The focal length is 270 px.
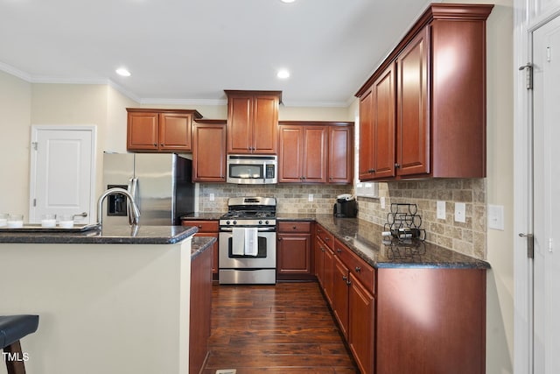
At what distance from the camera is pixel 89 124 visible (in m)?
3.52

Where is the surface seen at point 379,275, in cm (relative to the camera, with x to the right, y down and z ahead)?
(54, 48, 150)

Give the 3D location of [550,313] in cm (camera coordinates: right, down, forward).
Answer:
(119, 55, 120)

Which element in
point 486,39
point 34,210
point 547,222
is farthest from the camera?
point 34,210

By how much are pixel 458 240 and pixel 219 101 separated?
12.1 feet

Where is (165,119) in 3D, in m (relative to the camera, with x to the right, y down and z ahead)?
(-1.66, -0.98, 3.99)

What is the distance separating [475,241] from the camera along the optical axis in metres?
1.60

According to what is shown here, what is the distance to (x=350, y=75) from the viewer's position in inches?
130

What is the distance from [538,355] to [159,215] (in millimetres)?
3540

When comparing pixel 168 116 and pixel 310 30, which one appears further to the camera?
pixel 168 116

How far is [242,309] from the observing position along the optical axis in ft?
9.56

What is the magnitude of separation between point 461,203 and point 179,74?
3.23 metres

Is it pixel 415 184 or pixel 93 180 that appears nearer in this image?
pixel 415 184

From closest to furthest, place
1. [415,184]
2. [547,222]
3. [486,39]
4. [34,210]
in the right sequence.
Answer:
1. [547,222]
2. [486,39]
3. [415,184]
4. [34,210]

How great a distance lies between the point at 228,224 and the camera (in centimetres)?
367

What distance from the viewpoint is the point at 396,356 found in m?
1.48

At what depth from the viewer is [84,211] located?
3494 mm

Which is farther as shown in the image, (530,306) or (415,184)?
(415,184)

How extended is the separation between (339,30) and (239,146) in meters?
2.04

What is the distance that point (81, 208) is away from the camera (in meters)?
3.49

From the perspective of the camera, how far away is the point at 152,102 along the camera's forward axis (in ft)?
13.9

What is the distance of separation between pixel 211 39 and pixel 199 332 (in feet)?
8.01

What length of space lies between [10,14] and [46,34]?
0.29m
